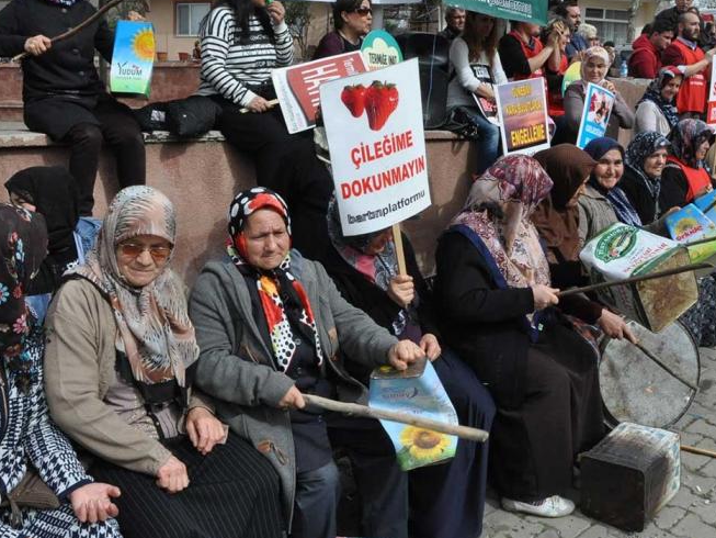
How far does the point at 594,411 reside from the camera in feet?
13.9

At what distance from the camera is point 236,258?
3.23 meters

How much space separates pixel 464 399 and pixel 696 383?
1.67 metres

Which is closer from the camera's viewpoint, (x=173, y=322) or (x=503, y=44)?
(x=173, y=322)

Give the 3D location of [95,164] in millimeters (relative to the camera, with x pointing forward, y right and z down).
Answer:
(3879, -1194, -478)

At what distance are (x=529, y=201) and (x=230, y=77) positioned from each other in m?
1.65

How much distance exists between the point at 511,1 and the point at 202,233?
107 inches

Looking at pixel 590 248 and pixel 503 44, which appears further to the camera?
pixel 503 44

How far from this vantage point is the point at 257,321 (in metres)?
3.18

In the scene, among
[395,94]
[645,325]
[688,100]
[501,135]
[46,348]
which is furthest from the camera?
[688,100]

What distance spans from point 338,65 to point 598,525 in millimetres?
2666

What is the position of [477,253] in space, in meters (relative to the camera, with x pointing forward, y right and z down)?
(3.98, 0.57, -0.08)

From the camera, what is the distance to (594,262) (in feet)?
13.5

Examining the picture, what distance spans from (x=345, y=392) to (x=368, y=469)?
1.16ft

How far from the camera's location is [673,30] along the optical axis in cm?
903

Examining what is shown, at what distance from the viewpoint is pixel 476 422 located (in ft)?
12.4

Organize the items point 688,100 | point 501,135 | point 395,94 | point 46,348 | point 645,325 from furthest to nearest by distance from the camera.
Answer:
point 688,100, point 501,135, point 645,325, point 395,94, point 46,348

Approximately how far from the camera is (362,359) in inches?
136

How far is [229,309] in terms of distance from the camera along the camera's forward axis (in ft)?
10.4

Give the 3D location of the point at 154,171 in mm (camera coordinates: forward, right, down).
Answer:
(4247, -1019, -486)

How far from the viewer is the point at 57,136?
3.77 metres

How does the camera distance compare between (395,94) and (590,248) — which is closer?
(395,94)

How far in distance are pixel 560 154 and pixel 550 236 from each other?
48cm
